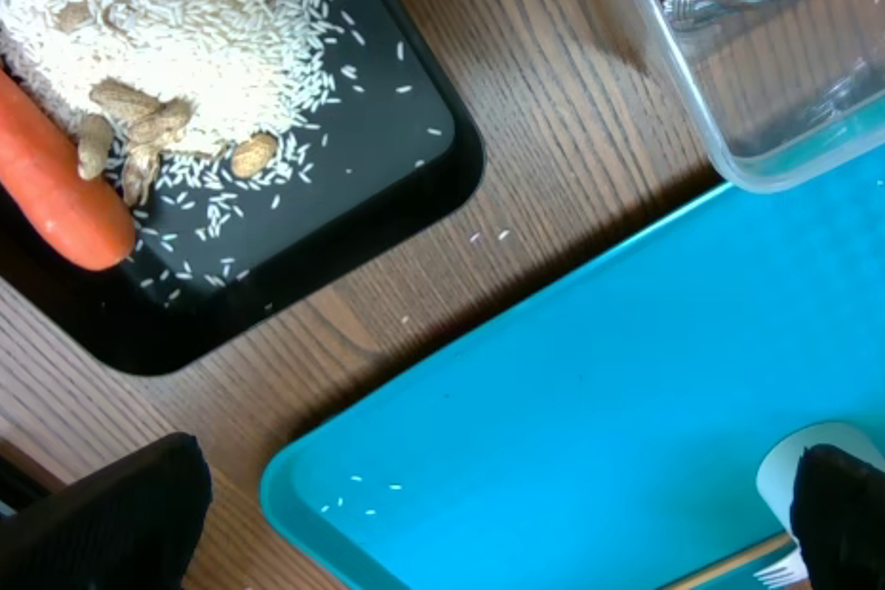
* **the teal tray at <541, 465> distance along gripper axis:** 20 centimeters.
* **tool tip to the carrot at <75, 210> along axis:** 15 centimeters.
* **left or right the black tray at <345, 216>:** Left.
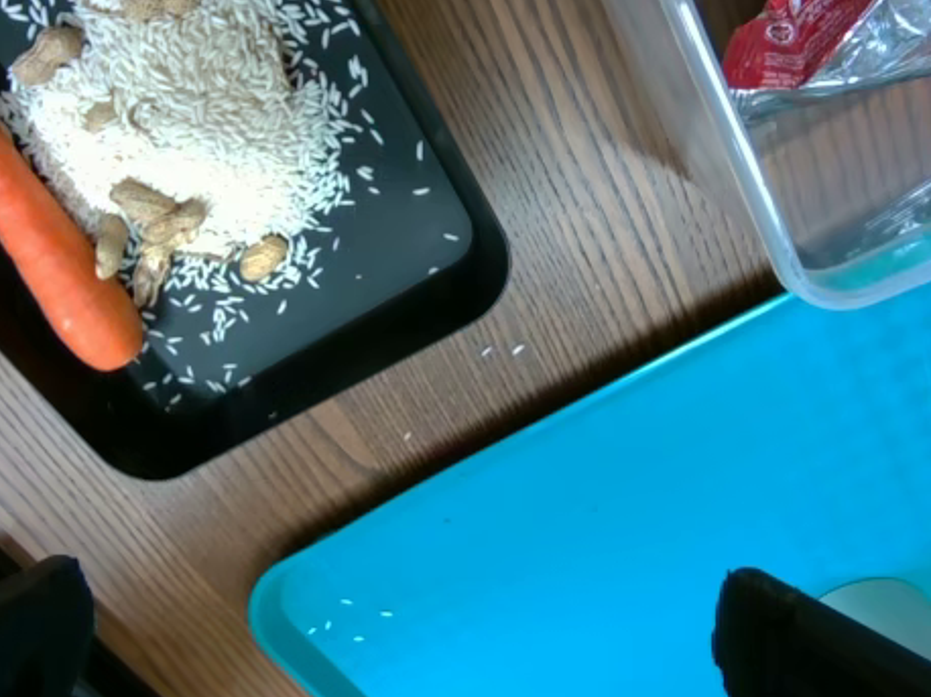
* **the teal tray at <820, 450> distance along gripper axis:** 19 centimeters.
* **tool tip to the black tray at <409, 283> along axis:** 19 centimeters.
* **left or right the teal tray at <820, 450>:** Right.
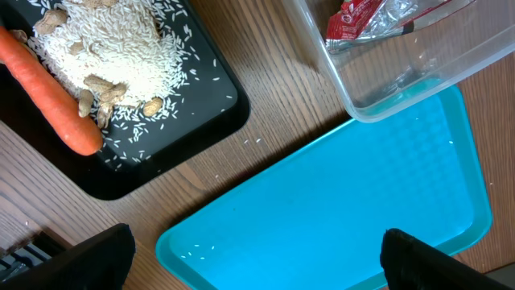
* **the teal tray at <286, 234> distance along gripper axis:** 20 centimeters.
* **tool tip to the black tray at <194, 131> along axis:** 19 centimeters.
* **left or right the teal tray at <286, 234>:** Right.
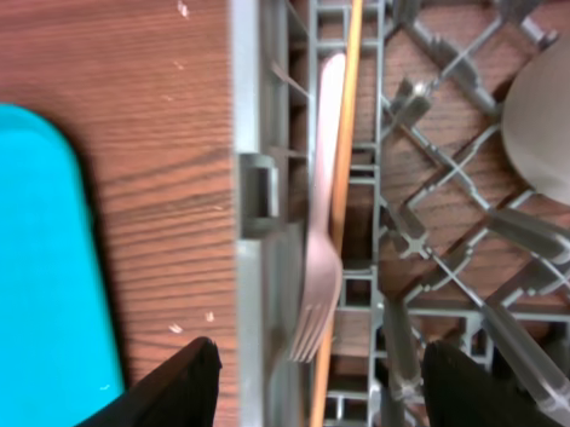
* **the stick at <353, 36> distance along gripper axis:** 14 centimeters.
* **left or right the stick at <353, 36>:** Right.
